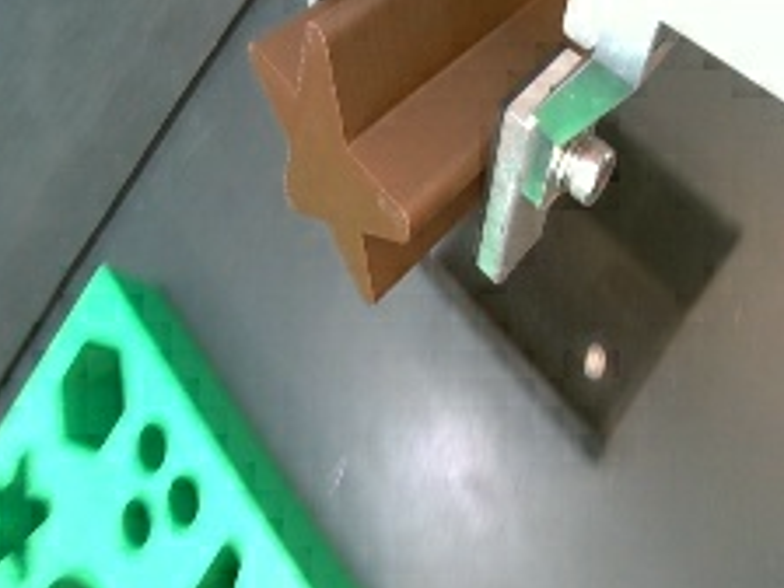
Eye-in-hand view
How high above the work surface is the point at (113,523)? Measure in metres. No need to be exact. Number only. 0.05
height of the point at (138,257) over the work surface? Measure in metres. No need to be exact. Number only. 0.00
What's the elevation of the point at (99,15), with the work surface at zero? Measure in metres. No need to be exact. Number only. 0.06
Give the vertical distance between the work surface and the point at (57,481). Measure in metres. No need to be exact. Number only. 0.05
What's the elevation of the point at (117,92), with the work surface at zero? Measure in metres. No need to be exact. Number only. 0.03
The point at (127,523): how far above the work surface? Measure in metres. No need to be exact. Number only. 0.05
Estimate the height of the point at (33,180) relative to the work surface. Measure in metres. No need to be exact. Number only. 0.04
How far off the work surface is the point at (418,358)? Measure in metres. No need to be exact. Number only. 0.00
